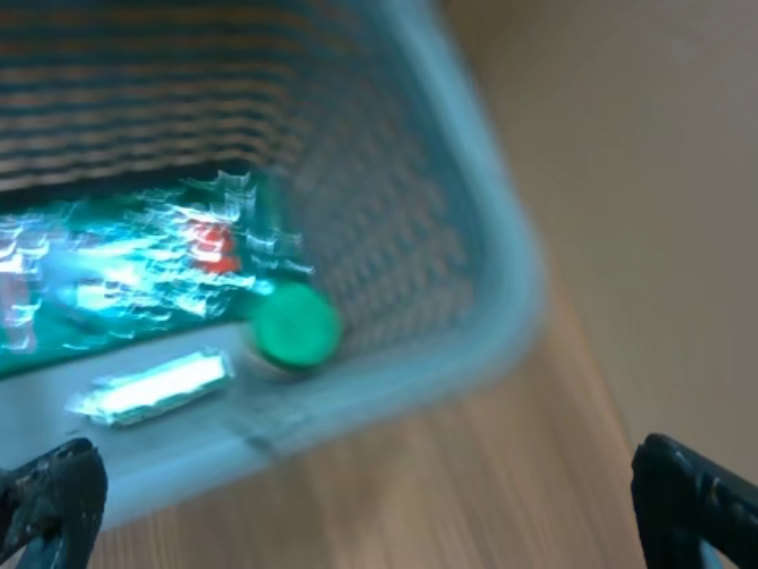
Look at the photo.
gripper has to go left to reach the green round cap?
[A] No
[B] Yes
[B]
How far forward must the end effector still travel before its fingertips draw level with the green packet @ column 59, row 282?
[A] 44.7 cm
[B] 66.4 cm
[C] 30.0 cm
[C]
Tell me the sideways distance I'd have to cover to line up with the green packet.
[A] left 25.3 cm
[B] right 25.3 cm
[A]
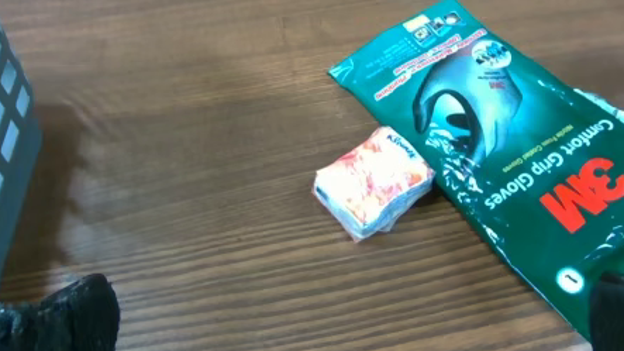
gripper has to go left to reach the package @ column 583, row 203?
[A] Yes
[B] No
[B]
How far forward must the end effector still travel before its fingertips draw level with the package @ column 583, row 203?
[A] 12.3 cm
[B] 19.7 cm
[B]
